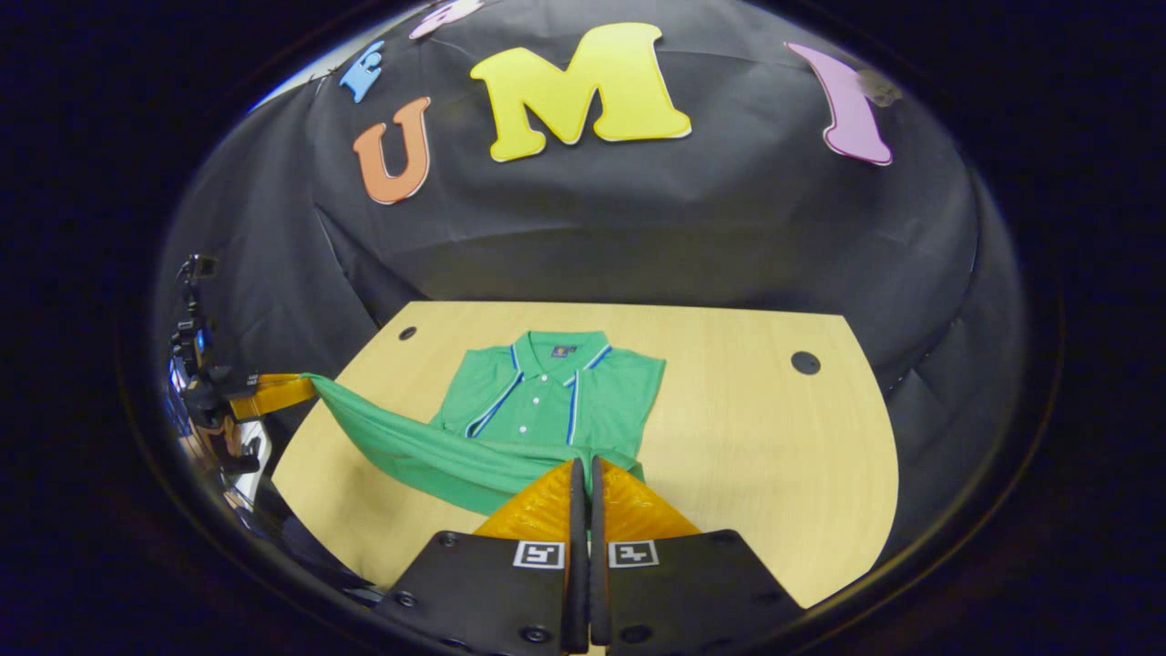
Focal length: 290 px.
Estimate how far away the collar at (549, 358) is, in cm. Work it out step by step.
Real span: about 15.5 cm
Edge pixels: (512, 358), (601, 359)
Span in pixels = sqrt((601 - 512)^2 + (359 - 358)^2) = 89 px
Depth = focal length * real span / span in pixels = 290 * 15.5 / 89 = 50.5 cm
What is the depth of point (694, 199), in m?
0.385
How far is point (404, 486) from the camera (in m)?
0.301
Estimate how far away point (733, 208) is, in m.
0.373
